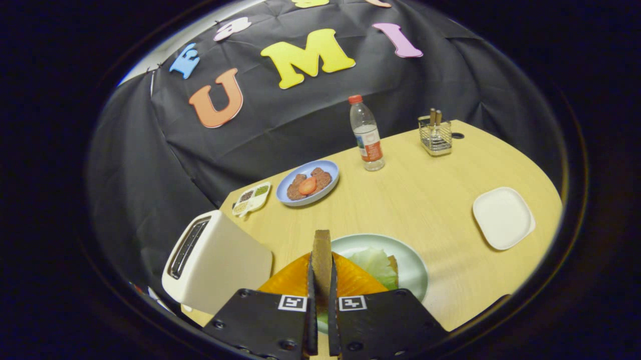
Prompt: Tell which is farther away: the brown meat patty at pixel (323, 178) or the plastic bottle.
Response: brown meat patty

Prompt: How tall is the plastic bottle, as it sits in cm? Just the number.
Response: 23.3

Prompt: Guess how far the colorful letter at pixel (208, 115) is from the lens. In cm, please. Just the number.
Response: 59.8

